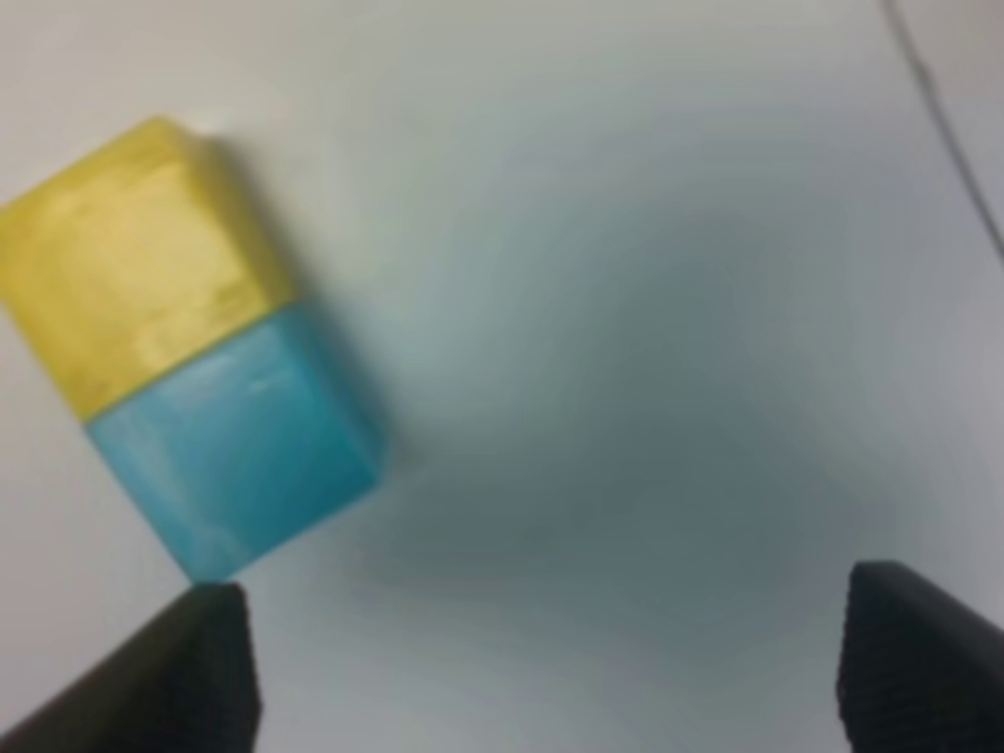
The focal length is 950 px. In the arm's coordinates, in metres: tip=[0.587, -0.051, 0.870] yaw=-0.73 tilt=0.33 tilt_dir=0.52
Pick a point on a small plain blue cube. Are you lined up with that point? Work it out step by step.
Small plain blue cube: pixel (242, 447)
Where the gripper would land: (454, 470)
Gap right in the image ≈ -0.043 m
Gap up in the image ≈ 0.012 m
Image right, in the arm's axes = (cos(yaw), sin(yaw)) = (cos(-0.73), sin(-0.73)) = (0.745, -0.667)
Image up, in the arm's axes = (-sin(yaw), cos(yaw)) = (0.667, 0.745)
Move = gap right × image right + gap up × image up = -0.043 × (0.745, -0.667) + 0.012 × (0.667, 0.745) = (-0.024, 0.038) m
New position = tip + move = (0.587, -0.051) + (-0.024, 0.038) = (0.563, -0.013) m
Length of the move = √((-0.024)² + 0.038²) = 0.045 m
Lined up (within 0.02 m)? 0.045 ≥ 0.02, so no
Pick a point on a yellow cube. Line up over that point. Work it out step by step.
Yellow cube: pixel (137, 259)
Where the gripper would land: (454, 470)
Gap right in the image ≈ -0.060 m
Gap up in the image ≈ 0.047 m
Image right, in the arm's axes = (cos(yaw), sin(yaw)) = (cos(-0.73), sin(-0.73)) = (0.745, -0.667)
Image up, in the arm's axes = (-sin(yaw), cos(yaw)) = (0.667, 0.745)
Move = gap right × image right + gap up × image up = -0.060 × (0.745, -0.667) + 0.047 × (0.667, 0.745) = (-0.013, 0.075) m
New position = tip + move = (0.587, -0.051) + (-0.013, 0.075) = (0.574, 0.024) m
Length of the move = √((-0.013)² + 0.075²) = 0.076 m
Lined up before the move (within 0.02 m)? 0.076 ≥ 0.02, so no
